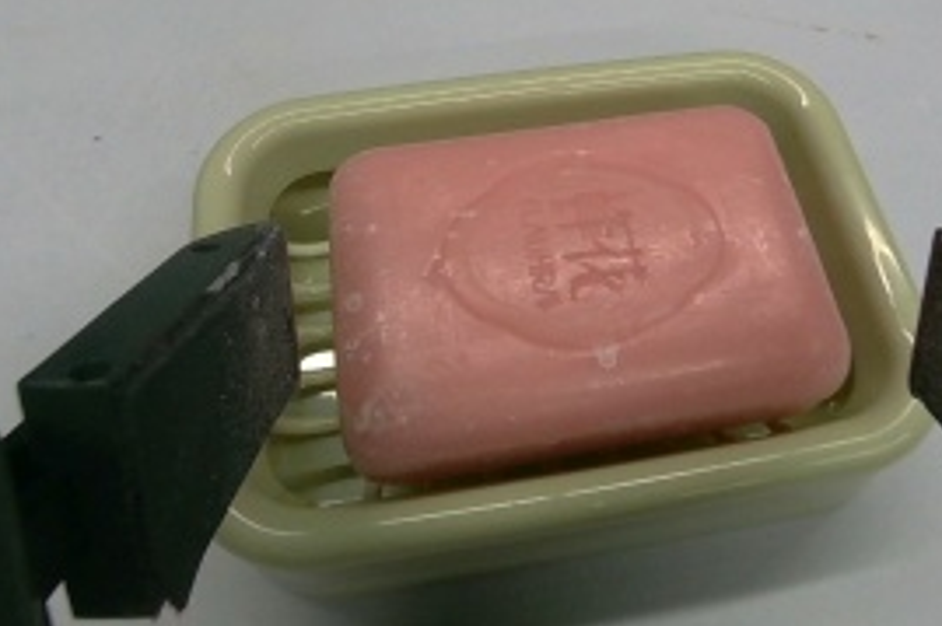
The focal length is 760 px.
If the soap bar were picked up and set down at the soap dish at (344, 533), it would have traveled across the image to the left.
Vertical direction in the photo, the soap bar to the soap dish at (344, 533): down.
